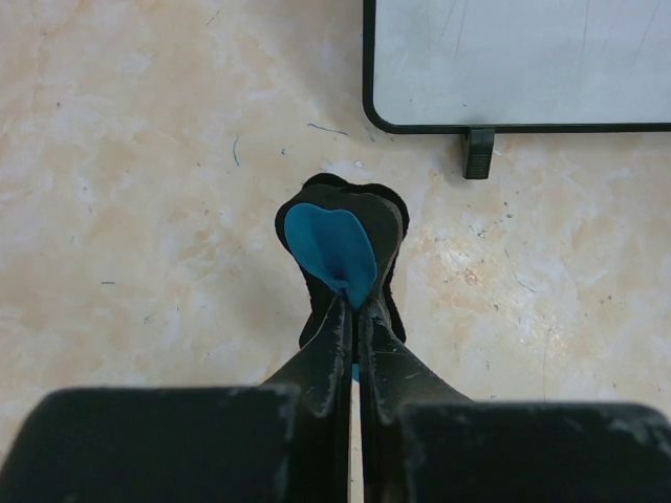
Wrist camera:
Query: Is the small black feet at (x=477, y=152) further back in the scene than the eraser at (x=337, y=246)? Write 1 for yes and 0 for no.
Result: 1
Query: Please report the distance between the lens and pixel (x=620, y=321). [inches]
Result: roughly 10.0 in
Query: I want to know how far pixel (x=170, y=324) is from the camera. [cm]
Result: roughly 25.6 cm
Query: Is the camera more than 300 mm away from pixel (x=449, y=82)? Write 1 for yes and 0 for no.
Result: 0
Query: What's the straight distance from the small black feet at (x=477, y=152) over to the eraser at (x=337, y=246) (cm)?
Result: roughly 15.0 cm
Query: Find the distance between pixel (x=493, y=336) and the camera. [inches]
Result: roughly 10.0 in
